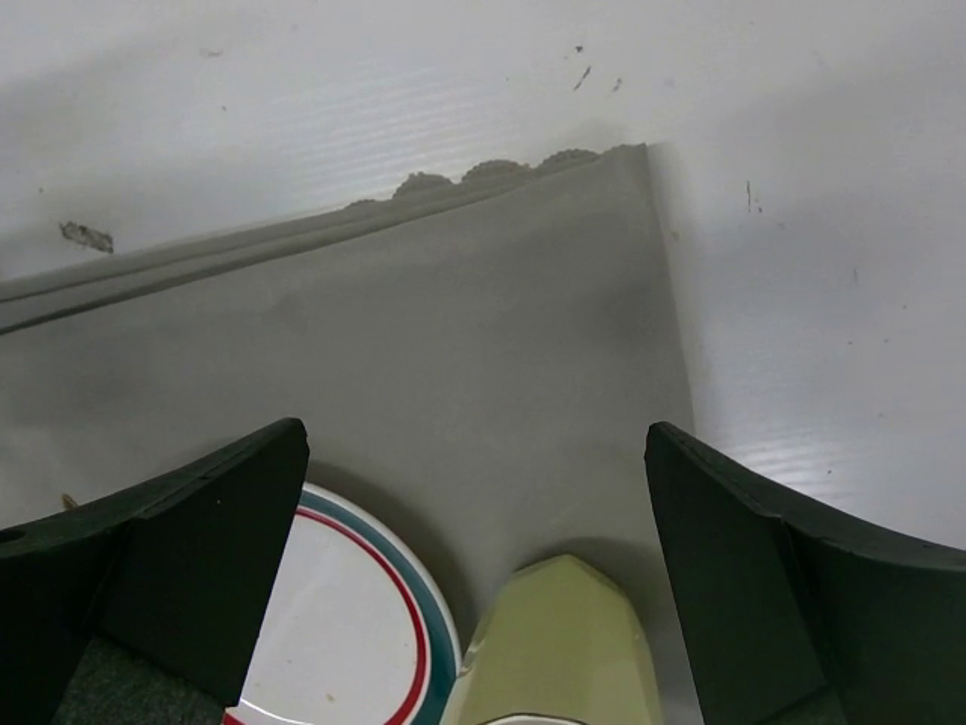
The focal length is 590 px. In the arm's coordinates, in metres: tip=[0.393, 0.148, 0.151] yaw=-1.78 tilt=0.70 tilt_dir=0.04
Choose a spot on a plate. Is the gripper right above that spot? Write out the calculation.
Plate: pixel (356, 648)
Going straight down, the gripper lands at: (538, 350)
Gap right in the image ~ -0.095 m
Gap up in the image ~ -0.167 m
Image right, in the arm's axes = (cos(yaw), sin(yaw)) = (cos(-1.78), sin(-1.78)) = (-0.208, -0.978)
Image up, in the arm's axes = (-sin(yaw), cos(yaw)) = (0.978, -0.208)
Move = gap right * image right + gap up * image up = -0.095 * (-0.208, -0.978) + (-0.167) * (0.978, -0.208) = (-0.144, 0.128) m
Target = tip + move = (0.393, 0.148) + (-0.144, 0.128) = (0.249, 0.276) m
Length of the move = sqrt((-0.144)**2 + 0.128**2) = 0.193 m
Lined up (within 0.02 m)? 0.193 >= 0.02, so no
